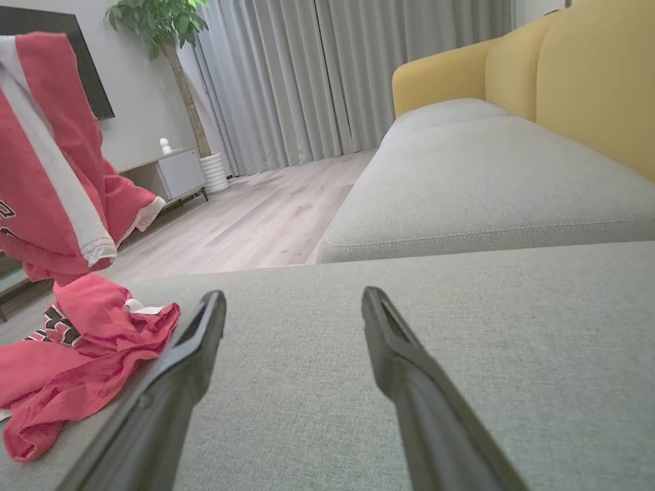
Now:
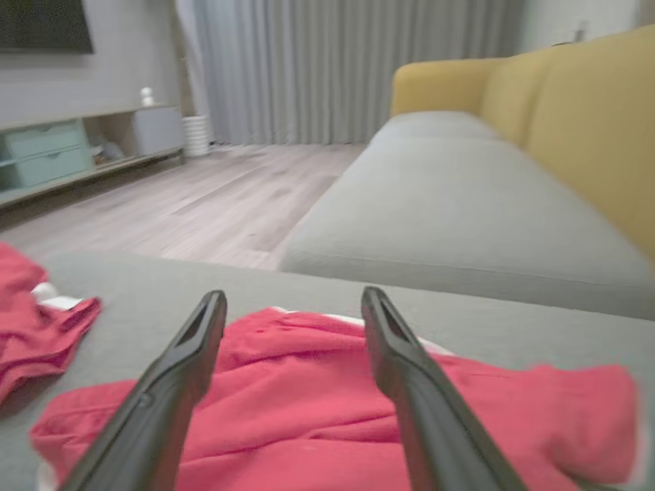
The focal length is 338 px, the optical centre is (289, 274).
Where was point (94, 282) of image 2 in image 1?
[166, 297]
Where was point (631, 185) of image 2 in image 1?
[639, 128]
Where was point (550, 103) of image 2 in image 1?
[549, 70]
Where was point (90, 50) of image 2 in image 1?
[111, 115]
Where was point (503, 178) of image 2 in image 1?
[514, 148]
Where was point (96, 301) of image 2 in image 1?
[175, 305]
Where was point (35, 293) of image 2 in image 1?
[128, 305]
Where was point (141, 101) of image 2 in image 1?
[161, 150]
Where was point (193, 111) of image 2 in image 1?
[208, 151]
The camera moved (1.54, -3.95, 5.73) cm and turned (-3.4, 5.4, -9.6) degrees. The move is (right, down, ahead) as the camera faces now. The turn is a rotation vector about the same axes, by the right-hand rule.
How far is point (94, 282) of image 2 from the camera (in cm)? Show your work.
In image 1: (166, 297)
Lens distortion: small
Without the rotation = (166, 297) rotated by (3.4, -5.4, 9.6) degrees = (128, 253)
Parallax in x = 128 - 94 = 34 px
Pixels from centre = 128 - 289 = -161 px
Depth = (focal length · move right - pixels from centre · move ahead) / parallax = (338 · 1.54 - (-161) · 5.73) / 34 = (520.52 - (-922.53)) / 34 = 1443.05 / 34 = 42.4 cm
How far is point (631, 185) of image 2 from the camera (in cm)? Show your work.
In image 1: (639, 128)
Lens distortion: too large to triangulate
Estimated depth ≈ 57.1 cm
